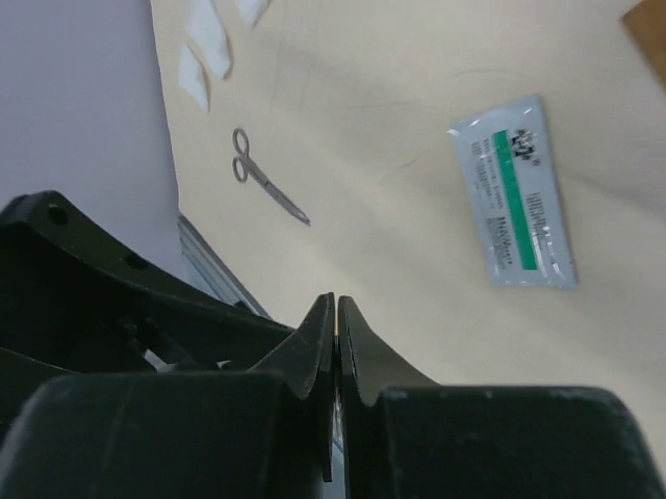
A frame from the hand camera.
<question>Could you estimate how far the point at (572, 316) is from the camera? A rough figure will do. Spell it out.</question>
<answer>twenty centimetres</answer>
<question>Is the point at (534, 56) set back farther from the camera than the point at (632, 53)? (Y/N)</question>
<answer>Y</answer>
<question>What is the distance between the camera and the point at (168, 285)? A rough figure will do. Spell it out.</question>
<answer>seventeen centimetres</answer>
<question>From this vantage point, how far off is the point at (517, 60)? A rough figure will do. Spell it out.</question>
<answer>eighteen centimetres</answer>
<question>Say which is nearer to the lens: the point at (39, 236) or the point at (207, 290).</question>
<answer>the point at (39, 236)</answer>
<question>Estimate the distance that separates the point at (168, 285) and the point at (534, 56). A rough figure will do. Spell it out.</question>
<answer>nineteen centimetres</answer>
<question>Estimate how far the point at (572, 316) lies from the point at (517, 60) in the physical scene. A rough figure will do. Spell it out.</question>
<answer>thirteen centimetres</answer>
